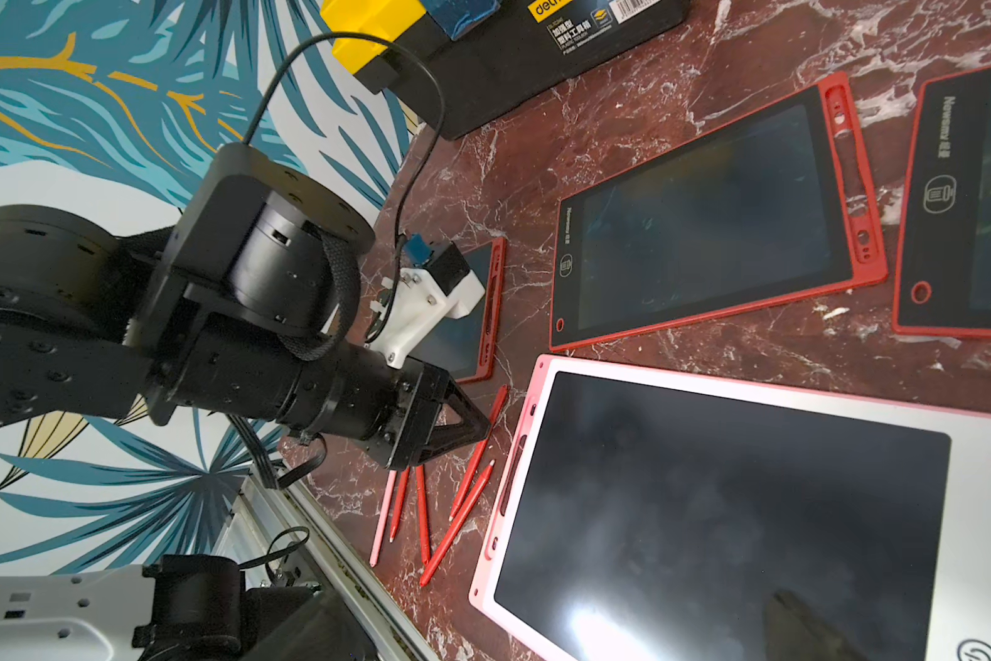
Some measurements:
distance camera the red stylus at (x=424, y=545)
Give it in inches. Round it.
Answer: about 15 in
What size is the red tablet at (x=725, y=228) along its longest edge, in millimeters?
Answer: about 222 mm
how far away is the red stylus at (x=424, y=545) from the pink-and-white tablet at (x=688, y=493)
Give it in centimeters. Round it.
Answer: about 24 cm
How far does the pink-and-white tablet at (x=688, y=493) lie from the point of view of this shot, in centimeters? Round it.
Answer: about 25 cm
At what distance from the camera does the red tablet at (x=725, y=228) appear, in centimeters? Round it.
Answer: about 29 cm
